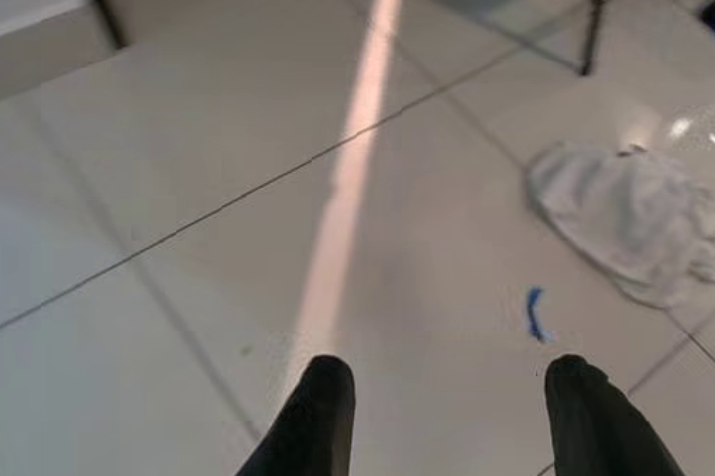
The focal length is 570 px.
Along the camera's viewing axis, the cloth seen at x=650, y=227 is 0.844 m out.
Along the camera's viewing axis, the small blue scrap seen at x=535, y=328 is 0.805 m out.
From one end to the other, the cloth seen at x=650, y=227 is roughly 0.310 m.
